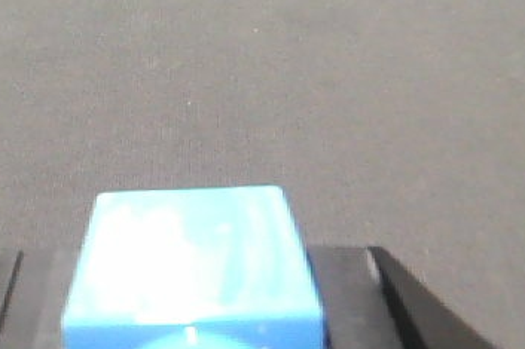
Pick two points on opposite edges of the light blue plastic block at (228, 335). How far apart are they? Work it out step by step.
Physical span ≈ 3.1 cm
Edges: (64, 335), (323, 335)
Span in the image = 323 − 64 = 259 px
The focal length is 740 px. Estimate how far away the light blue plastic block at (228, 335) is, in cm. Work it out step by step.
Depth = focal length × physical span / span in the image = 740 × 3.1 / 259 = 8.9 cm
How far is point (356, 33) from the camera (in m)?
0.578
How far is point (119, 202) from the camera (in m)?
0.115
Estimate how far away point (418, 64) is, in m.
0.545
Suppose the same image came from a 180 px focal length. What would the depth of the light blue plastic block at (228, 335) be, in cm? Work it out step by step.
Depth = focal length × physical span / span in the image = 180 × 3.1 / 259 = 2.2 cm
